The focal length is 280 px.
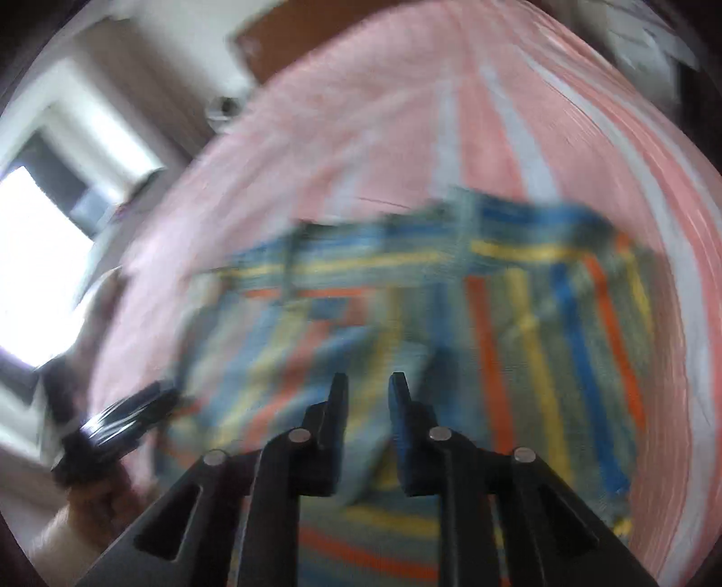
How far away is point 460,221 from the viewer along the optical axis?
0.18m

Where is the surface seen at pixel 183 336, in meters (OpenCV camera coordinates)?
(-0.191, 0.028, 0.249)

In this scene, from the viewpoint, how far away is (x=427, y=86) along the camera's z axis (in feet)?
1.23

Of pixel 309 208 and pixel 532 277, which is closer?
pixel 532 277

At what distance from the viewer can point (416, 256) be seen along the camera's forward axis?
17.9cm

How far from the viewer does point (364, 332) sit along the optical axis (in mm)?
166

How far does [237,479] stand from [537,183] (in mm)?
244

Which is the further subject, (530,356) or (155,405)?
(155,405)

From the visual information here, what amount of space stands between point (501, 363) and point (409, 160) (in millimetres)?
217

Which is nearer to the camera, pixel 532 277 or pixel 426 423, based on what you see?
pixel 426 423

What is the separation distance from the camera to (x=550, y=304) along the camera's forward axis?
0.13 metres

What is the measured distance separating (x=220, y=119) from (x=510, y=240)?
2181mm

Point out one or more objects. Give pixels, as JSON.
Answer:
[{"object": "bright window", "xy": [35, 270]}]

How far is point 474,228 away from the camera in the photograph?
16.8cm

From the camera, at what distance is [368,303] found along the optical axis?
17.6 cm

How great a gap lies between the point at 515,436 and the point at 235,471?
0.11 m

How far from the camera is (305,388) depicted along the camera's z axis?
0.525 ft

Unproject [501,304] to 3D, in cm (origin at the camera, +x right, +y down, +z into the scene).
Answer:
(7.4, -0.3, 13.8)
